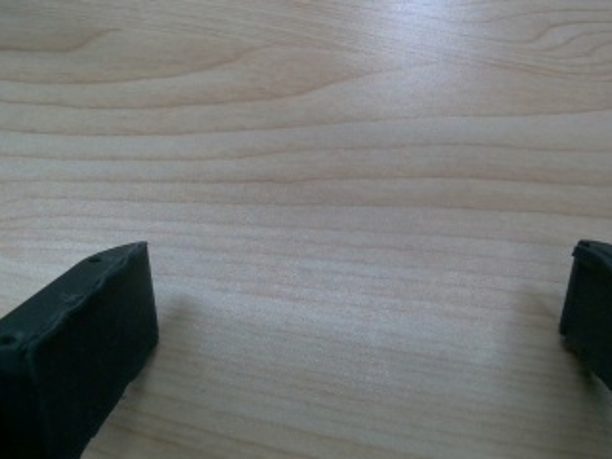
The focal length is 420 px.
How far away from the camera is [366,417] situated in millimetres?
88

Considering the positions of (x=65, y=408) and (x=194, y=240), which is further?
(x=194, y=240)

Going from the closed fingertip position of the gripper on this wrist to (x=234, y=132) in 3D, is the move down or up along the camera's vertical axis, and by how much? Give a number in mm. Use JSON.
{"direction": "up", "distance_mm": 35}

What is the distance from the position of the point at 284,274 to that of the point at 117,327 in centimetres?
4.1

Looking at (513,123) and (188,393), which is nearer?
(188,393)

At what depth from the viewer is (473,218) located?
10.8cm

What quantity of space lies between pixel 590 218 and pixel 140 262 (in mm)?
110

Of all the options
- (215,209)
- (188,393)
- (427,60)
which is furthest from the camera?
(427,60)

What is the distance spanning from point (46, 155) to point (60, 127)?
0.035 ft

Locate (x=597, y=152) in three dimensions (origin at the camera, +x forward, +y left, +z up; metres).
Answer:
(0.116, -0.084, 0.022)

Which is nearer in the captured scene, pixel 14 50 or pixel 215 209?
pixel 215 209

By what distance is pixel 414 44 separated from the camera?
138 millimetres

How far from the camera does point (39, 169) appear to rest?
0.397 feet

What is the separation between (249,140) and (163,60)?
0.046 meters

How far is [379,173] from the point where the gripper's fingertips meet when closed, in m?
0.024

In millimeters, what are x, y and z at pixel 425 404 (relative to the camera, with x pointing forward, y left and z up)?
(89, -26, -38)

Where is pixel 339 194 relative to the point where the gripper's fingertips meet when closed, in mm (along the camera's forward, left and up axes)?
(1, 4, 16)

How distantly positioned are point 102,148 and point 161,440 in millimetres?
82

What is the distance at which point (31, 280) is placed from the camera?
4.16 inches

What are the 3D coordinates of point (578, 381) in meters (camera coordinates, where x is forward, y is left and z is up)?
(0.090, -0.061, -0.034)

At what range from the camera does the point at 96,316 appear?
0.067 metres

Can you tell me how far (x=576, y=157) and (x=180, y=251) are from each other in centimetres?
11.3

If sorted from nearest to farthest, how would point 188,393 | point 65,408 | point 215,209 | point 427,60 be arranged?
point 65,408 → point 188,393 → point 215,209 → point 427,60

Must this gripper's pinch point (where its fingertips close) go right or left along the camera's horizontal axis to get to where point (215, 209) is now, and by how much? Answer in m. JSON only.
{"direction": "left", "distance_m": 0.038}

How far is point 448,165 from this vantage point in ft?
0.380

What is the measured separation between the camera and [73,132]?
0.415 ft

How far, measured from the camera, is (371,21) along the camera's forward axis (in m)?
0.143
